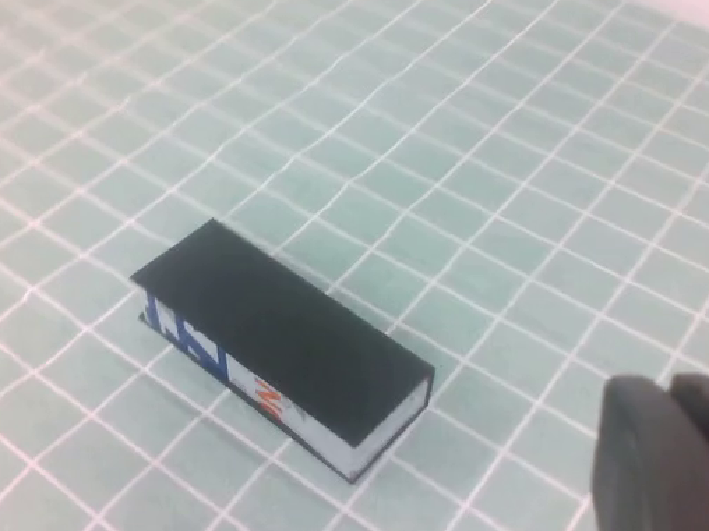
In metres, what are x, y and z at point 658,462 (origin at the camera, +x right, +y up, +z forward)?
(0.029, -0.019, 0.082)

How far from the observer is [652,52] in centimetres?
74.2

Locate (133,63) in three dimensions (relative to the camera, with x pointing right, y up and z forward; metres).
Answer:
(-0.180, 0.165, 0.696)

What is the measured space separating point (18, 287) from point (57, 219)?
63 millimetres

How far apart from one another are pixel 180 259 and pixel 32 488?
14.9 centimetres

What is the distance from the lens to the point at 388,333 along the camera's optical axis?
1.694ft

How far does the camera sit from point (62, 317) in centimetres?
51.2

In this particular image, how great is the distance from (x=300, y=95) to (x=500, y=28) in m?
0.202

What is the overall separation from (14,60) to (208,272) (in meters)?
0.321

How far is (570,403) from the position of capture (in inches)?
19.22

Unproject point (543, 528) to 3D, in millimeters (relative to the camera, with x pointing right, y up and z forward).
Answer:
(97, -135, 434)

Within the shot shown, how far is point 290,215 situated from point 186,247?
10.0 centimetres

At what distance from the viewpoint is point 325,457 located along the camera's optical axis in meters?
0.447

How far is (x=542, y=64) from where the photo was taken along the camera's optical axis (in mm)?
722

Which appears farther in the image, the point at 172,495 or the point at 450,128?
the point at 450,128

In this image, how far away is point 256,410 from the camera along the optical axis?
0.473 m

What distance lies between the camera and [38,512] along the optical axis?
16.74 inches

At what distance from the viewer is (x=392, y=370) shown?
451 mm

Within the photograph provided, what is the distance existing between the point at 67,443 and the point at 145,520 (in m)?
0.065
